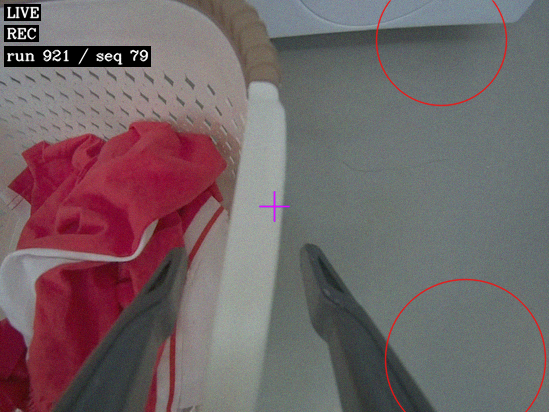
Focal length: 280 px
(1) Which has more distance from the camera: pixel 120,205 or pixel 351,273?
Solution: Pixel 351,273
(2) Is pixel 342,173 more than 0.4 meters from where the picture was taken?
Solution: No
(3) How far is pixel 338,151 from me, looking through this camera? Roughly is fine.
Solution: About 0.23 meters
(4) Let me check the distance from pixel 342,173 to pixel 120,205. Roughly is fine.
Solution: About 0.17 meters
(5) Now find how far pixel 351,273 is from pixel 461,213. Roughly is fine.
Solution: About 0.09 meters
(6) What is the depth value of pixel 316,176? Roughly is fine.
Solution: About 0.23 meters
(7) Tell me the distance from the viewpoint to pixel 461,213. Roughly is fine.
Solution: About 0.21 meters
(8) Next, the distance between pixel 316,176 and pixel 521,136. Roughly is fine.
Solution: About 0.15 meters
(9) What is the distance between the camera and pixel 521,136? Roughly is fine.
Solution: About 0.22 meters
